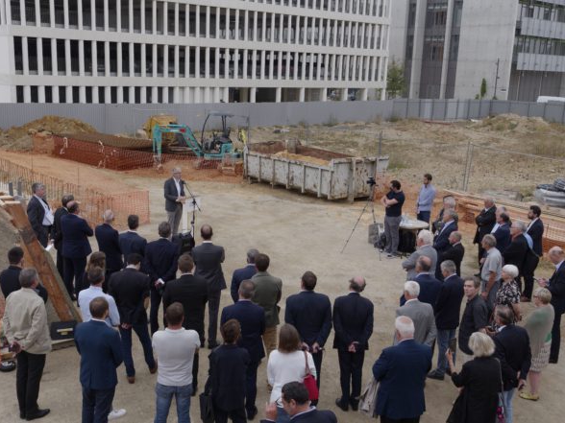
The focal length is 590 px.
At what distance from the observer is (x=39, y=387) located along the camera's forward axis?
25.9 ft

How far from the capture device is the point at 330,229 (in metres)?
17.4

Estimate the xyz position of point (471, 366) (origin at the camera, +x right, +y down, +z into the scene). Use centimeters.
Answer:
(185, 152, 585)

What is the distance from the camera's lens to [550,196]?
2090 centimetres

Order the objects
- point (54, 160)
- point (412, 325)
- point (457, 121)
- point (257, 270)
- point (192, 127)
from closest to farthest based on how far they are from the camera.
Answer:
1. point (412, 325)
2. point (257, 270)
3. point (54, 160)
4. point (192, 127)
5. point (457, 121)

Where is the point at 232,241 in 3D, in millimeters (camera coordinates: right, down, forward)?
(-1336, 788, 15721)

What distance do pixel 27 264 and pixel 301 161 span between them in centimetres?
1373

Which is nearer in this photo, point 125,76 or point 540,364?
point 540,364

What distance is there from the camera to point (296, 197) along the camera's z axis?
72.1 ft

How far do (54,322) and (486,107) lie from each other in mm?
61492

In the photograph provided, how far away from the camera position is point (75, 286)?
1040 centimetres

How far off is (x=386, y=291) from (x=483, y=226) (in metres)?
2.46

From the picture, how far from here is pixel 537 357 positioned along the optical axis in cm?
793

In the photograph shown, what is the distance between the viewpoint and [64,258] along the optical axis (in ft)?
33.8

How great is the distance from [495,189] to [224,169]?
37.6 ft

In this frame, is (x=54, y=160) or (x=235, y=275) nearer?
(x=235, y=275)

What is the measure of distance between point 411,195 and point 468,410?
17.5 m

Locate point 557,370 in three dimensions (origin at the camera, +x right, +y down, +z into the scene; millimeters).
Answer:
(4260, 2469, 9281)

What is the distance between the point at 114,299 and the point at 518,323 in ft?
23.0

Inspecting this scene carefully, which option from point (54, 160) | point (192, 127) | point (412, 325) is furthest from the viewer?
point (192, 127)

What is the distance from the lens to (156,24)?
53.1m

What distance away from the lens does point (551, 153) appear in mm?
34689
